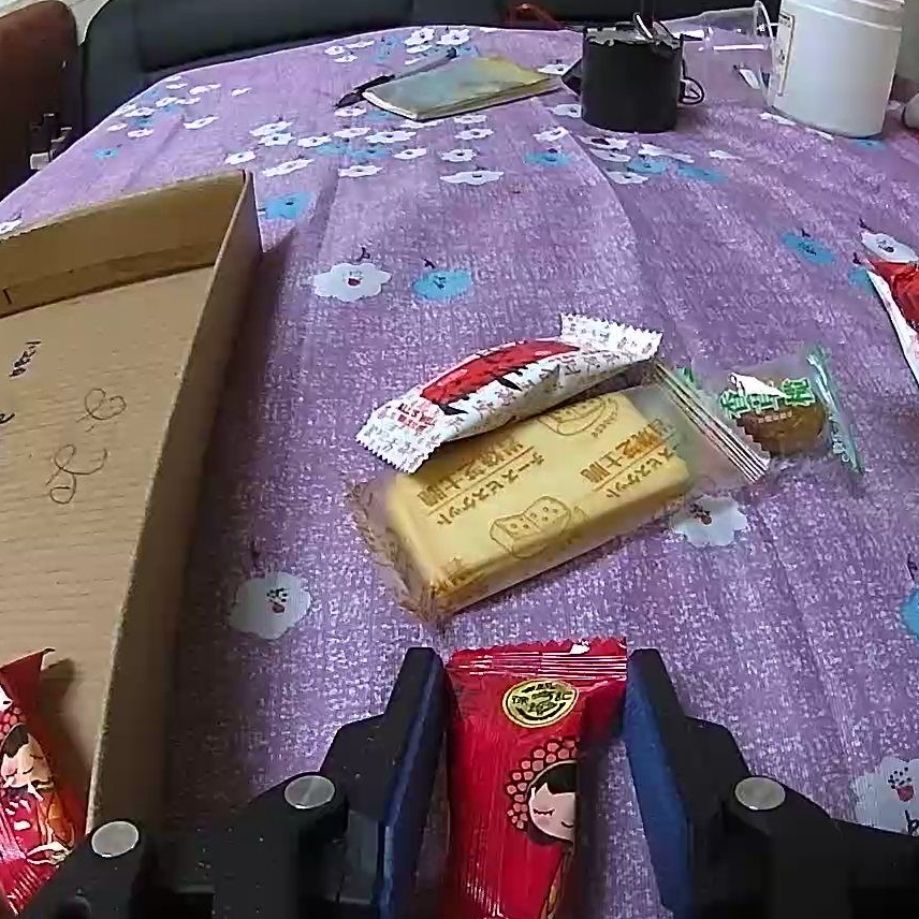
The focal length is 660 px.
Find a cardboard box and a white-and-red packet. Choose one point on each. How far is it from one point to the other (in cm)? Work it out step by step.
Cardboard box: pixel (197, 398), depth ≈ 14.9 cm
White-and-red packet: pixel (508, 388), depth ≈ 15.4 cm
Gap in the image plane ≈ 7.8 cm
Depth gap = 15.4 - 14.9 = 0.5 cm
Distance = sqrt(gap in the image plane^2 + depth gap^2) = sqrt(7.8^2 + 0.5^2) = 7.8 cm
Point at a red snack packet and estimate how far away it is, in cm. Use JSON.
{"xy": [529, 785], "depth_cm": 10.2}
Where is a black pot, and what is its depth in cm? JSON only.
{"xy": [631, 76], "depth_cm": 30.5}
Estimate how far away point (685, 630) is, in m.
0.14
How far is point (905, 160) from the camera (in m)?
0.33
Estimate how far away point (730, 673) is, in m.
0.13
